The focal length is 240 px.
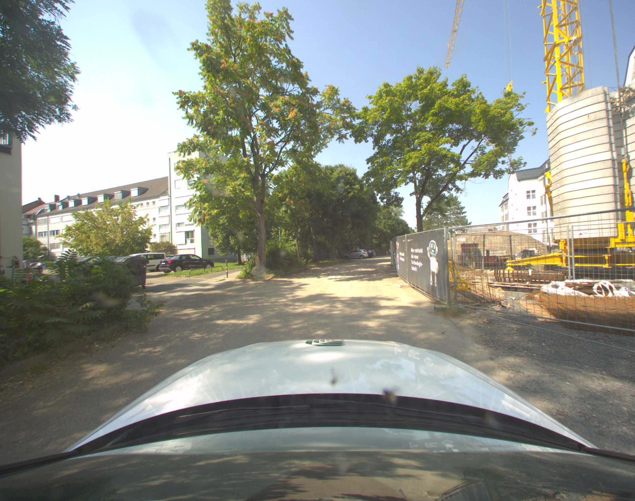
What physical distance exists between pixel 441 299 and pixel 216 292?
7.97 meters

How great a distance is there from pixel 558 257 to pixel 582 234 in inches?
118

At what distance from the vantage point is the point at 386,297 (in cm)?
741

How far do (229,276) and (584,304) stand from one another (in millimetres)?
14470

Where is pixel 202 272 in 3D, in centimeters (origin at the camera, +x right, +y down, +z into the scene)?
(-849, 164, 1697)

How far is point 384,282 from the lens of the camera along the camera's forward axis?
1044 cm

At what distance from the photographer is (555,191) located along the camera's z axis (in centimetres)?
926

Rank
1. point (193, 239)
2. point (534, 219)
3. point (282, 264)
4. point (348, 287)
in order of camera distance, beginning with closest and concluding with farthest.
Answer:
point (534, 219) → point (348, 287) → point (282, 264) → point (193, 239)

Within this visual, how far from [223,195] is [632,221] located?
52.6ft

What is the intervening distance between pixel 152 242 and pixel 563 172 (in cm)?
4560

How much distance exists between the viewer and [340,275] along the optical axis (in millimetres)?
13695

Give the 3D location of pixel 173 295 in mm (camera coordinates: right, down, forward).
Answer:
(-5459, 1708, 8757)

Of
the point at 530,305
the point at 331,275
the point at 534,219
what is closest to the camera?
the point at 534,219

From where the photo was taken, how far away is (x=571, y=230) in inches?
336

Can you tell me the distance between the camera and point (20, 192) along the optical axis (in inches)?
540

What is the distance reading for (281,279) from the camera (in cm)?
1246

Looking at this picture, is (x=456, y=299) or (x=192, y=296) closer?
(x=456, y=299)

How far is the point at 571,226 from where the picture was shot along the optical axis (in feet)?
27.9

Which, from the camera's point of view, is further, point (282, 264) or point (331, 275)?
point (282, 264)

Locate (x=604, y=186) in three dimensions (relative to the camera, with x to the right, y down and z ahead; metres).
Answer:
(9.43, -2.07, 7.94)

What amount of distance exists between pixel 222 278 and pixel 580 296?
14692mm

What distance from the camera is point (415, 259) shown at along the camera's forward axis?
26.1 ft

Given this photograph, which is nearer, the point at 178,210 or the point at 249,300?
the point at 249,300
